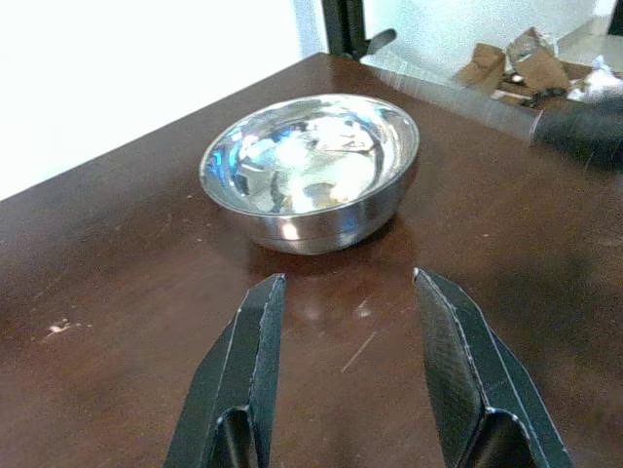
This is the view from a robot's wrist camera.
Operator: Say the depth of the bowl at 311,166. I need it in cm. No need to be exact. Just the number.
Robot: 34
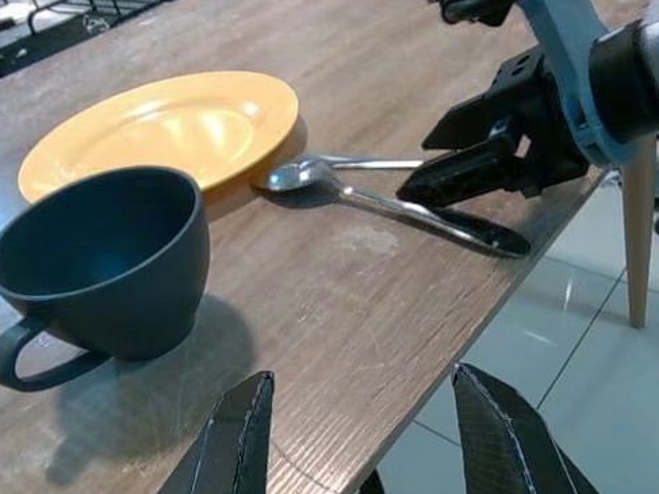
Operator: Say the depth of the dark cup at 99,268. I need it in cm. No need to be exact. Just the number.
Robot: 27
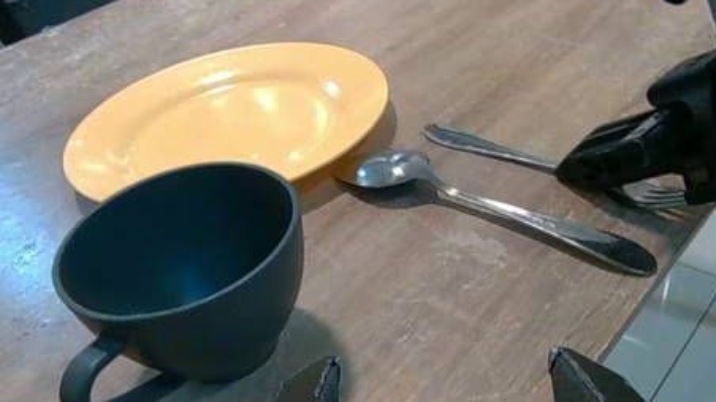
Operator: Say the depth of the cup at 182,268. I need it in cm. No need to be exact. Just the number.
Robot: 28
